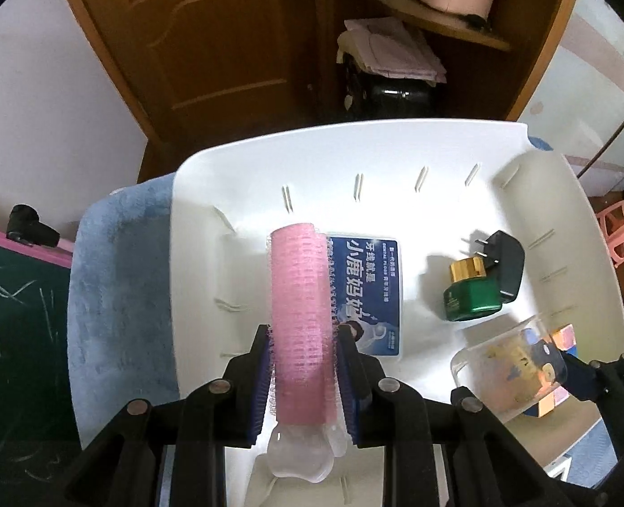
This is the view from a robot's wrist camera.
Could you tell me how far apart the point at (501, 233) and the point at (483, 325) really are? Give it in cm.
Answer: 7.9cm
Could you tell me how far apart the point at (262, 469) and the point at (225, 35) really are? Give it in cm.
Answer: 116.8cm
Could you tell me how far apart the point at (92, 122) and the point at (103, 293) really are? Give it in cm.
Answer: 88.5cm
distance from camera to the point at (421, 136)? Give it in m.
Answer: 0.176m
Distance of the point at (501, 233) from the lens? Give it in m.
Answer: 0.196m
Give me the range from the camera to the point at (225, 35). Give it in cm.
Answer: 74.8cm
